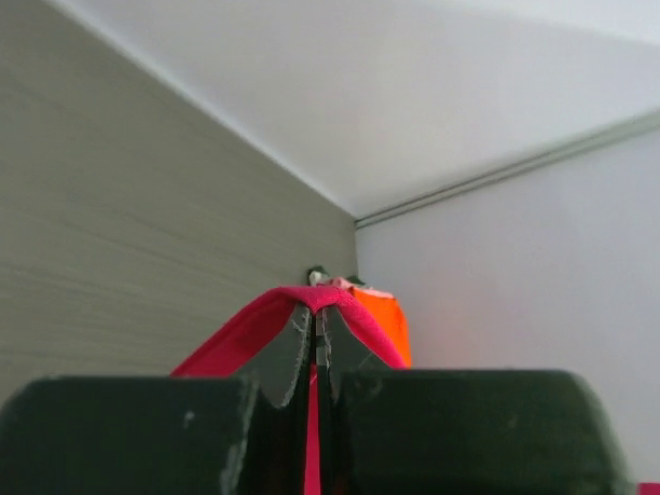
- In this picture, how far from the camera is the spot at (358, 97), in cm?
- 79.7 cm.
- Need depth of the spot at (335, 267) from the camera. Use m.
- 1.008 m.
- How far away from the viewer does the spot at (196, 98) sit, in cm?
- 74.7 cm.
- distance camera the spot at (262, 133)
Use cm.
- 86.6 cm.
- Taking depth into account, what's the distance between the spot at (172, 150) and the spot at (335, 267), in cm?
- 47.7 cm.
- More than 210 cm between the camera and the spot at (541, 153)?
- No.
